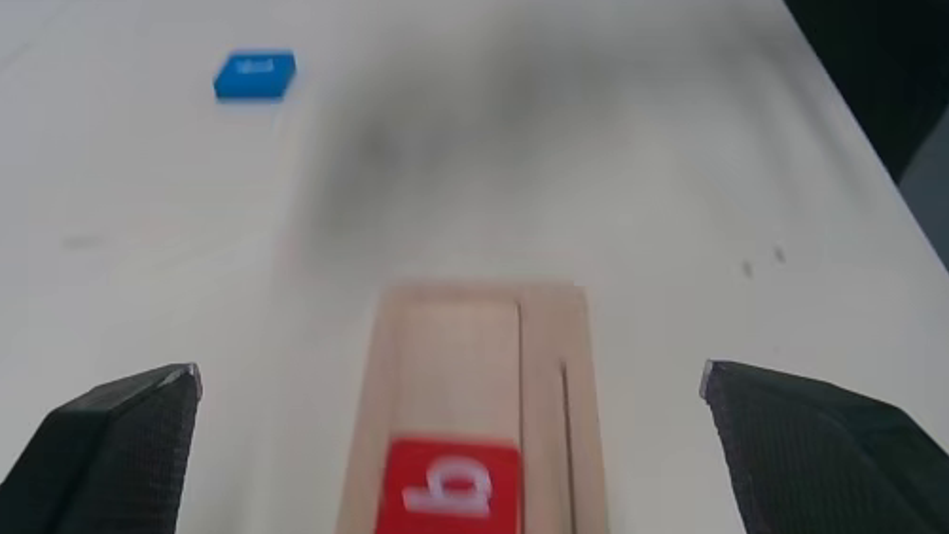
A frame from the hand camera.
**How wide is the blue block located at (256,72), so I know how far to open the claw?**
Approximately 3.4 cm.

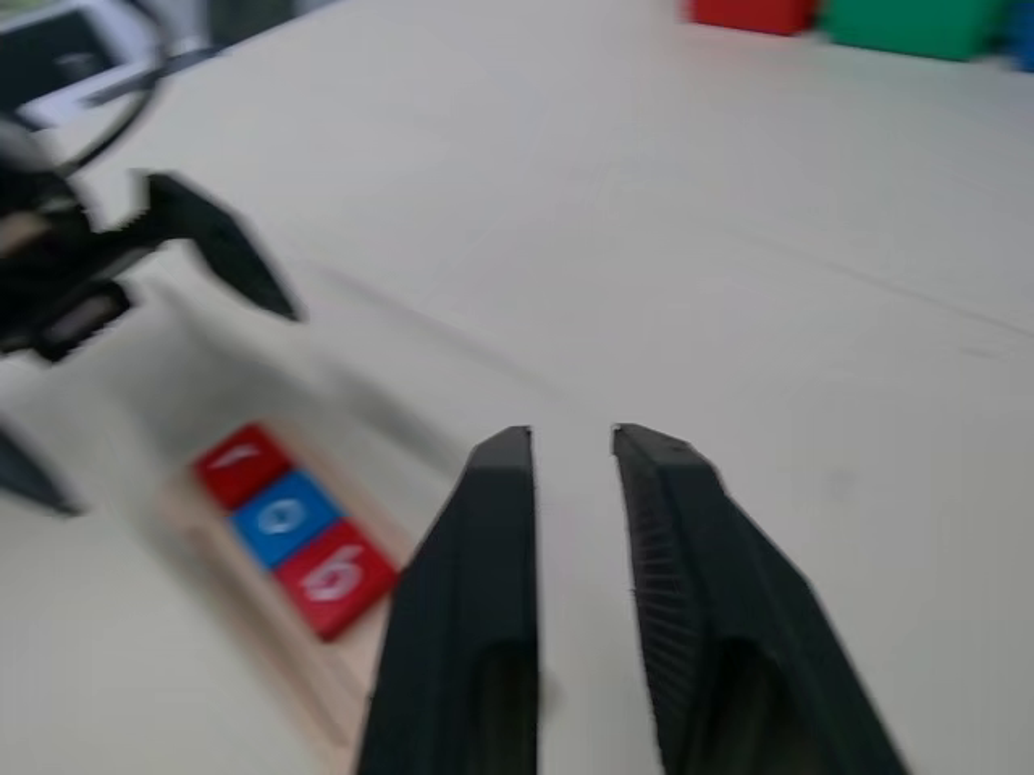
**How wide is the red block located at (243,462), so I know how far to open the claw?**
Approximately 3.0 cm.

